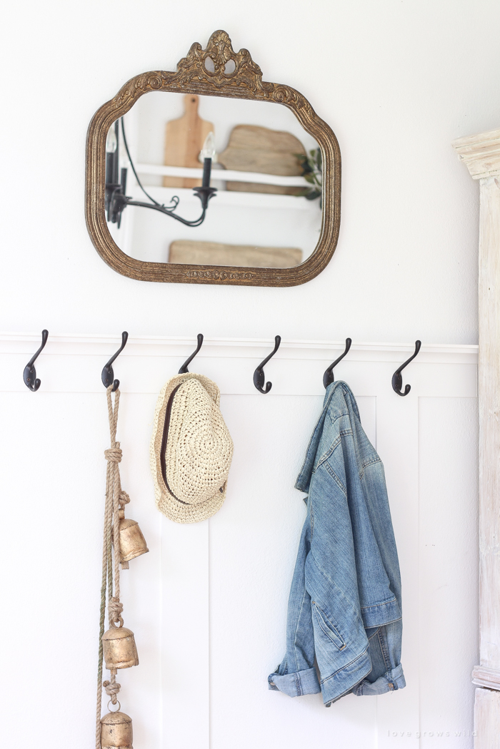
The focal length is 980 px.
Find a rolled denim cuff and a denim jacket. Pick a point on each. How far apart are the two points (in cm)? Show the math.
Rolled denim cuff: pixel (382, 683), depth: about 190.6 cm
Denim jacket: pixel (343, 568), depth: about 185.8 cm
Offset in the image plane: about 24.8 cm
Depth offset = 190.6 - 185.8 = 4.8 cm
Straight-line distance = sqrt(offset in the image plane^2 + depth offset^2) = sqrt(24.8^2 + 4.8^2) = 25.3 cm
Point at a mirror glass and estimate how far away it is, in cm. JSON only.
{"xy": [239, 175], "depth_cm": 192.9}
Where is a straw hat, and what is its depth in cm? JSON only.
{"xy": [190, 449], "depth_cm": 182.0}
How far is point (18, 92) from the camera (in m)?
1.847
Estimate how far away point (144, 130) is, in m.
1.884
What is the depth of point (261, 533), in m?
1.961
